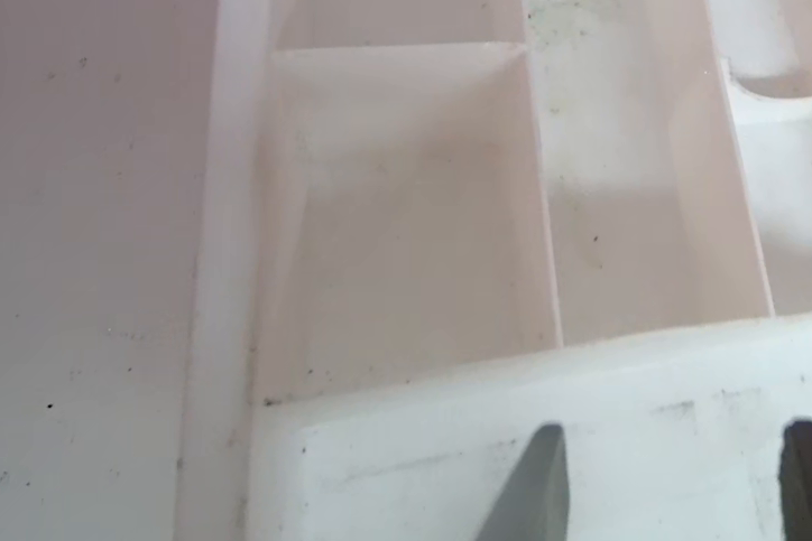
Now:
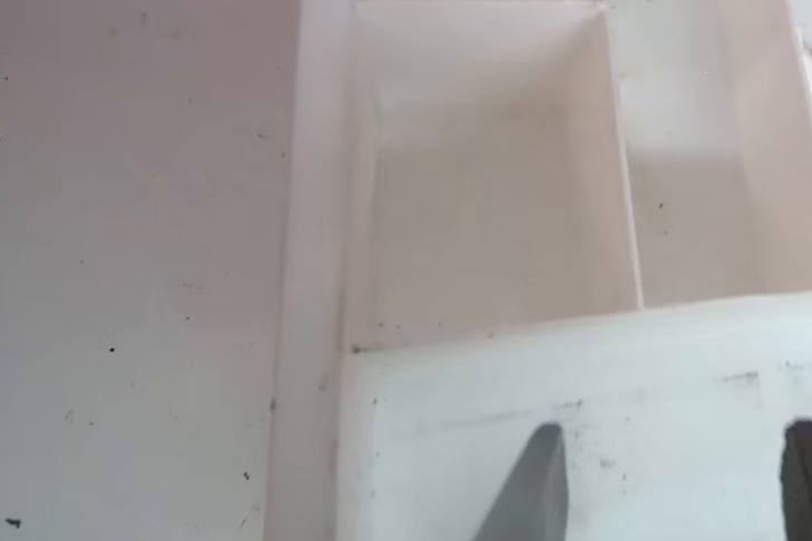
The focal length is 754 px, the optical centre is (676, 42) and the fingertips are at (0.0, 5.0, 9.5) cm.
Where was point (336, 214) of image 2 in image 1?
[245, 269]
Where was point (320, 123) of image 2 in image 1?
[233, 174]
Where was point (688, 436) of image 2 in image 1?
[622, 469]
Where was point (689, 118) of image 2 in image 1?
[623, 150]
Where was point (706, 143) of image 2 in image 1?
[640, 175]
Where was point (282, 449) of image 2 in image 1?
[188, 507]
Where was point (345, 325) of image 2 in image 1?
[258, 377]
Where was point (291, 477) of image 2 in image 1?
[196, 536]
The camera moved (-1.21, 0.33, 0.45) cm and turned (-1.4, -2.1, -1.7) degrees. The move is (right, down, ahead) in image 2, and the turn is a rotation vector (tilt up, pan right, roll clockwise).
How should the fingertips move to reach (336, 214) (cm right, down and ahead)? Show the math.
In image 1: (245, 269)
Lens distortion: small
With the camera's turn undone = (245, 269) rotated by (1.4, 2.1, 1.7) degrees = (278, 233)
Disparity in x = 278 - 336 = -58 px
Pixels from centre = 278 - 676 = -398 px
Depth = (focal length * move right - pixels from centre * move ahead) / disparity = (754 * (-1.21) - (-398) * 0.45) / (-58) = (-912.34 - (-179.1)) / (-58) = -733.24 / (-58) = 12.6 cm
Right of the camera ~ -5.7 cm
Down from the camera ~ 2.7 cm
Offset = (right, down, depth) - fingertips = (-5.7, 2.7, 12.6) - (0.0, 5.0, 9.5) = (-5.7, -2.3, 3.1) cm
Would the fingertips close on that exact spot? no
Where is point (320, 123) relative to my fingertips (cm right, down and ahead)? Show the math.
In image 1: (233, 174)
Lens distortion: small
With the camera's turn undone = (233, 174) rotated by (1.4, 2.1, 1.7) degrees = (268, 140)
Disparity in x = 268 - 320 = -52 px
Pixels from centre = 268 - 676 = -408 px
Depth = (focal length * move right - pixels from centre * move ahead) / disparity = (754 * (-1.21) - (-408) * 0.45) / (-52) = (-912.34 - (-183.6)) / (-52) = -728.74 / (-52) = 14.0 cm
Right of the camera = (x - centre x) * depth / focal length = (320 - 676) * 14.0 / 754 = -6.6 cm
Down from the camera = (y - centre y) * depth / focal length = (123 - 42) * 14.0 / 754 = 1.5 cm
Offset = (right, down, depth) - fingertips = (-6.6, 1.5, 14.0) - (0.0, 5.0, 9.5) = (-6.6, -3.5, 4.5) cm
Would the fingertips close on that exact spot? no
